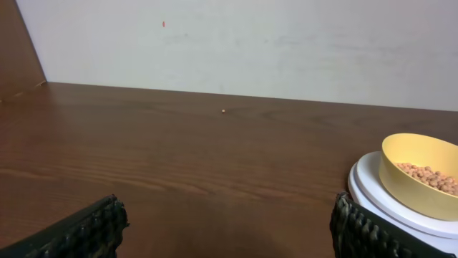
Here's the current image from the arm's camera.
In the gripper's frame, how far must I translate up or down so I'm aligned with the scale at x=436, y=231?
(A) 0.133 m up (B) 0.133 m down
(B)
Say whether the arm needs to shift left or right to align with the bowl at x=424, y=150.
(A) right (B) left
(A)
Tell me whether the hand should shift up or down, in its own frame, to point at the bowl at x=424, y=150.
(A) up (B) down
(B)
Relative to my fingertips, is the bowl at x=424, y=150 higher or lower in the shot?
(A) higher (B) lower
(A)
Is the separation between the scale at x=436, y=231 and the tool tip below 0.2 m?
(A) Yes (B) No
(B)
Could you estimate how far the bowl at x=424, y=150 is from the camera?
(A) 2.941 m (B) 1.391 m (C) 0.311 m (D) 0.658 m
(C)
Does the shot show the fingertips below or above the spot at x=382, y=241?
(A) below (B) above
(B)
